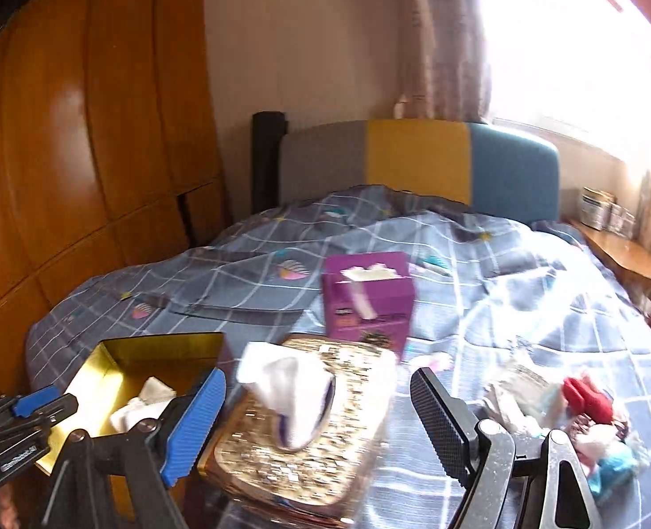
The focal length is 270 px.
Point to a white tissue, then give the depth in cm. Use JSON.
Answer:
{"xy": [288, 393], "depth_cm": 16.4}

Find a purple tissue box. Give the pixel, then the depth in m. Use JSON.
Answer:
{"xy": [368, 295], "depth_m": 0.279}

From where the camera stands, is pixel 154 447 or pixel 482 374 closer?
pixel 154 447

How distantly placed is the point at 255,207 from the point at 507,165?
1101 millimetres

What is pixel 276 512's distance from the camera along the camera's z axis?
0.124m

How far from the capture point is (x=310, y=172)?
1055 mm

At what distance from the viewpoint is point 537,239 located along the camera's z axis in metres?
0.558

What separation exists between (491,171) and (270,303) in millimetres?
853

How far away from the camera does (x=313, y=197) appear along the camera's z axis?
106.9 centimetres

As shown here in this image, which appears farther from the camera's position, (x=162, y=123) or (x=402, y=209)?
(x=162, y=123)

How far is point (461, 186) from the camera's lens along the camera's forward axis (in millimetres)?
849

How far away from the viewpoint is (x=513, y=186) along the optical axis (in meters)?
0.774

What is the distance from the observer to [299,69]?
1093mm

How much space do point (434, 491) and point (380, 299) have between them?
0.700 feet

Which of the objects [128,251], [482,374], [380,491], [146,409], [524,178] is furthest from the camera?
[128,251]

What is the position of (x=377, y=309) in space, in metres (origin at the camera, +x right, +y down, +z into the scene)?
(0.056, 0.048, 0.289)

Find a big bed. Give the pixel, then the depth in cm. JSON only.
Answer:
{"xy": [519, 295], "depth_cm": 44.1}

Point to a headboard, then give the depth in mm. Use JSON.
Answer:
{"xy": [417, 162], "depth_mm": 894}

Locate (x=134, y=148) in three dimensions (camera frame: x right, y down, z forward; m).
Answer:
(-0.812, -0.532, 0.887)

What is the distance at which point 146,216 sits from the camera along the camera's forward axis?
3.313 ft

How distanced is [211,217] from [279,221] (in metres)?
0.763
